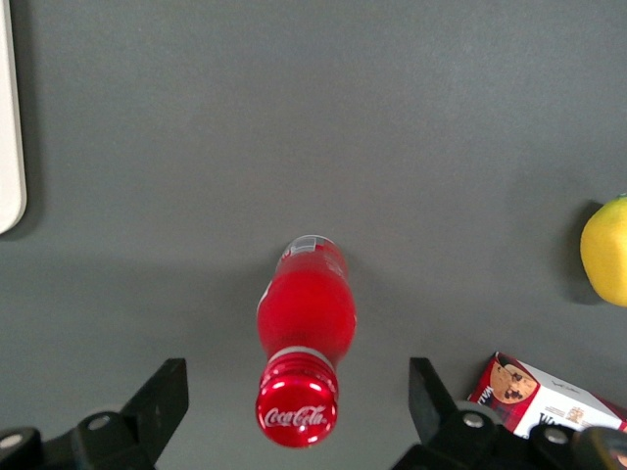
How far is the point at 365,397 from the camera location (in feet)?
1.073

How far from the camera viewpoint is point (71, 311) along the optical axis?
1.009ft

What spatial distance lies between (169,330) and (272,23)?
25.3cm

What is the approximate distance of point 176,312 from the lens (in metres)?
0.309

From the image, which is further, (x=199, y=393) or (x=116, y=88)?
(x=199, y=393)

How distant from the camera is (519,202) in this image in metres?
0.299

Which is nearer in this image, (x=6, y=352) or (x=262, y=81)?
(x=262, y=81)

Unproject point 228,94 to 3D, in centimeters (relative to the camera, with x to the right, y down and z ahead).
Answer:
(-6.6, -10.5, 28.0)

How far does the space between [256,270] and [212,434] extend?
156mm

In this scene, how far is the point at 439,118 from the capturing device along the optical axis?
286mm

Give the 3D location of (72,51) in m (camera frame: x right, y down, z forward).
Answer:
(-0.179, -0.134, 0.273)

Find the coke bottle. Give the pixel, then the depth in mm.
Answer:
(304,332), 169 mm

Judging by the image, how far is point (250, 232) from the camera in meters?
0.299

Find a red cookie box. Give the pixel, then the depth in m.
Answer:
(541, 397), 0.287 m

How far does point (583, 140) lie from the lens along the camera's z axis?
291 mm

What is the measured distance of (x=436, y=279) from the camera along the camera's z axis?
0.309 meters

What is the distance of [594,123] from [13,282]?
0.477 meters

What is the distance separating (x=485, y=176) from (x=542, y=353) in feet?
0.537

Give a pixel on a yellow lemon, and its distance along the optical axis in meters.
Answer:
(605, 250), 0.274 meters
